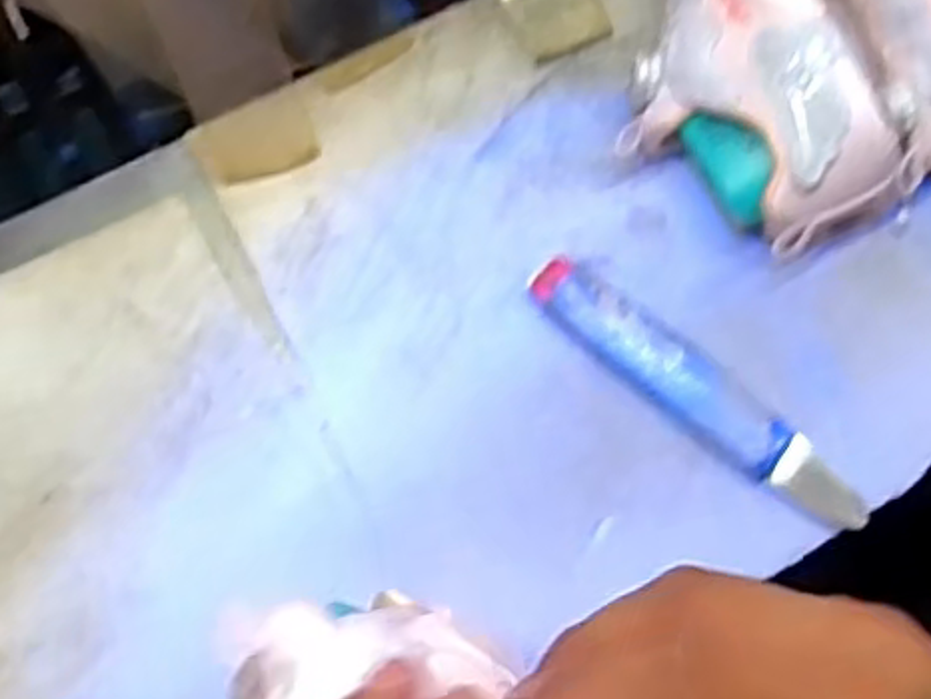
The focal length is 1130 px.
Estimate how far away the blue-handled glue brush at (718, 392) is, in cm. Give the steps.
Edge pixels: (540, 268), (862, 528)
Real size across the line of sight ≈ 17.0 cm
Size in pixels = √((862 - 540)² + (528 - 268)²) = 414 px
Distance = focal length · real size / size in pixels = 1130 · 17.0 / 414 = 46.4 cm
